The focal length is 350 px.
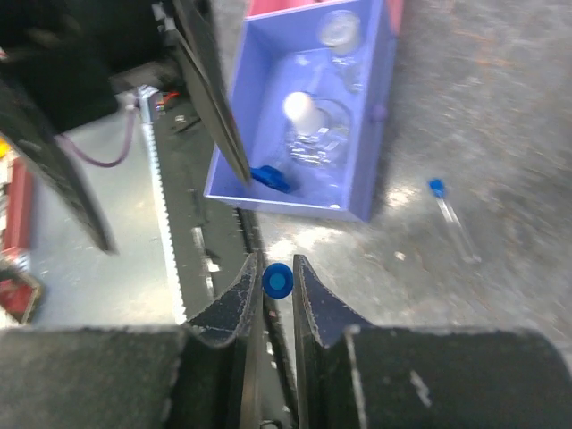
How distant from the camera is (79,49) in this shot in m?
0.158

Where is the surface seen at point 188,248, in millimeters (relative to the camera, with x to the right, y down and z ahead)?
(-133, 46, 481)

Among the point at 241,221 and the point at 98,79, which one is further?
the point at 241,221

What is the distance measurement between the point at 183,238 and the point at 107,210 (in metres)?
0.185

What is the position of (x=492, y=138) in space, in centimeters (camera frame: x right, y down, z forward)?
(20.2, -7.5, 33.8)

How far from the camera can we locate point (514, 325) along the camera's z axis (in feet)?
0.983

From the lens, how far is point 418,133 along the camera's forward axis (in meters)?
0.372

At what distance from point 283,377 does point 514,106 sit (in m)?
0.366

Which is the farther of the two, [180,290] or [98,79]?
[180,290]

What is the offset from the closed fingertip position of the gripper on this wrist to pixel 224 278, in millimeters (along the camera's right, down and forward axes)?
(-74, 60, 296)

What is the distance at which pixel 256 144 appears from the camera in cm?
46.4

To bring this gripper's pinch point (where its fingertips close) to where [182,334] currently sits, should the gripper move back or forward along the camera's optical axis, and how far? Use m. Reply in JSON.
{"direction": "back", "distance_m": 0.114}

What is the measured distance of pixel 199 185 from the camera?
497mm

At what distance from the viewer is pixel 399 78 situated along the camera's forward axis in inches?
15.54

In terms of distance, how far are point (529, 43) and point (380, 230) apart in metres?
0.233

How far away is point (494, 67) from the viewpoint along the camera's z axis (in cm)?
35.0

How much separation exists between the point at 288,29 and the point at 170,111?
9.26 inches

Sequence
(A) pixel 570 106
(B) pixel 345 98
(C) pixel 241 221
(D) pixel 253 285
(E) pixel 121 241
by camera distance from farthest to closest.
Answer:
1. (E) pixel 121 241
2. (C) pixel 241 221
3. (B) pixel 345 98
4. (A) pixel 570 106
5. (D) pixel 253 285

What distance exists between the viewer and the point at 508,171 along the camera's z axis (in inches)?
12.83

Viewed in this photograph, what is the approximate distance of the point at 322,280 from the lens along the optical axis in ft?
1.274

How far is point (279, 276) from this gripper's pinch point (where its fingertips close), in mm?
14

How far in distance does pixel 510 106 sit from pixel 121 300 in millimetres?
554

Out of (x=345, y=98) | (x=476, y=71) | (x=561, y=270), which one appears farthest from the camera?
(x=345, y=98)

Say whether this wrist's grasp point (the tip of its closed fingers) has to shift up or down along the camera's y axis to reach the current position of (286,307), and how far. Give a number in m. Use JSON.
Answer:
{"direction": "down", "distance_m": 0.085}

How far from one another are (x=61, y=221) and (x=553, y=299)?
2.391 ft

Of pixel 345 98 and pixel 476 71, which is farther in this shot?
pixel 345 98

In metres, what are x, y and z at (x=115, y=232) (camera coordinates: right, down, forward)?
(-0.272, 0.028, 0.561)
